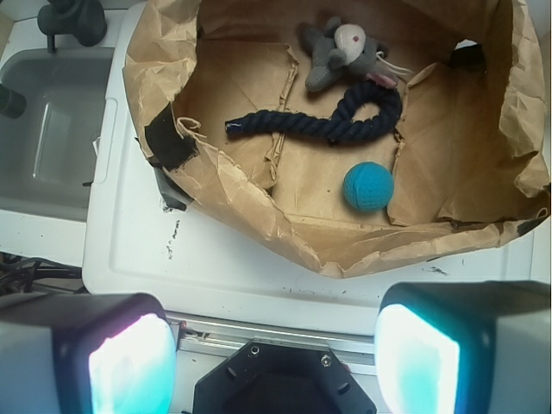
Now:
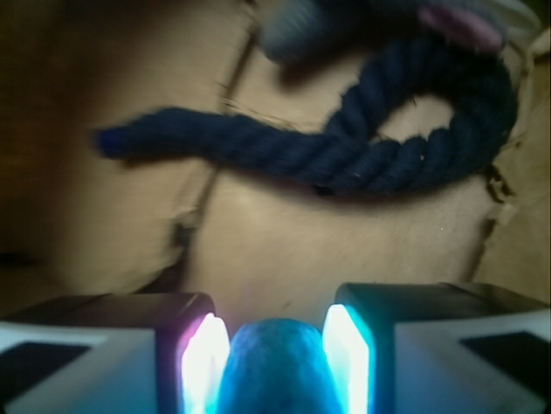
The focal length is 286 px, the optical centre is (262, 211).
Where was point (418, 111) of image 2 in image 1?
[366, 109]
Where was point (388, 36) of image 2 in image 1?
[352, 78]
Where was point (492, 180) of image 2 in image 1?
[395, 134]
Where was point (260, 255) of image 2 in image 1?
[308, 174]
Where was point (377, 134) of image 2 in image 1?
[353, 119]
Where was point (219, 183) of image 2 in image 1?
[285, 144]
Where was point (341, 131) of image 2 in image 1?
[340, 118]
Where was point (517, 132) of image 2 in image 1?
[402, 115]
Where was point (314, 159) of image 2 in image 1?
[334, 129]
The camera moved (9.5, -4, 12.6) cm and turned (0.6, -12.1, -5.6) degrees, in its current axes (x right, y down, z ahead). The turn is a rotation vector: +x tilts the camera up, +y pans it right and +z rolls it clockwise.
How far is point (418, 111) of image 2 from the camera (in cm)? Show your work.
Match in image 1: (366, 109)
Lens distortion: too large to triangulate
Depth by eye ≈ 9.9 cm
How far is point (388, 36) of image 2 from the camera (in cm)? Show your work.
Match in image 1: (352, 78)
Lens distortion: too large to triangulate
Depth by eye ≈ 9.9 cm
